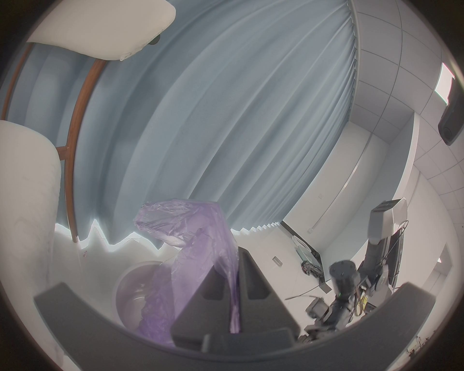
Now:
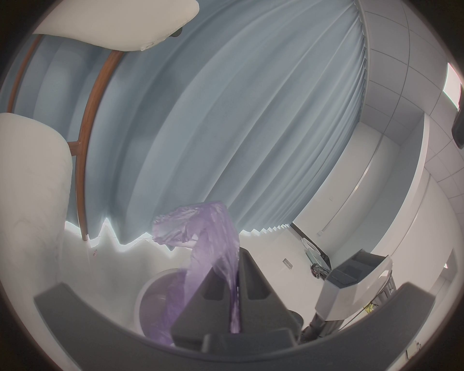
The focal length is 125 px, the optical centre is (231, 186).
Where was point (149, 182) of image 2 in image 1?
[135, 183]
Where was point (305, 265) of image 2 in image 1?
[296, 262]
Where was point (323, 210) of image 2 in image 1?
[313, 208]
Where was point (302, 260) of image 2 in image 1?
[292, 258]
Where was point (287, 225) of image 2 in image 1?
[277, 223]
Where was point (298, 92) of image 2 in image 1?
[282, 93]
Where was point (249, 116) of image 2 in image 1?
[230, 117]
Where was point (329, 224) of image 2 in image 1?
[319, 221]
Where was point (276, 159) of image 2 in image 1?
[262, 158]
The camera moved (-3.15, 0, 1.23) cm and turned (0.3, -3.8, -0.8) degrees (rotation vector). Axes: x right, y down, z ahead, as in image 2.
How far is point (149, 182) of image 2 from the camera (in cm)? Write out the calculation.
In image 1: (135, 183)
Lens distortion: too large to triangulate
Depth ≈ 33.7 cm
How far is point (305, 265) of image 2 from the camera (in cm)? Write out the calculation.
In image 1: (296, 262)
Lens distortion: too large to triangulate
Depth ≈ 118.6 cm
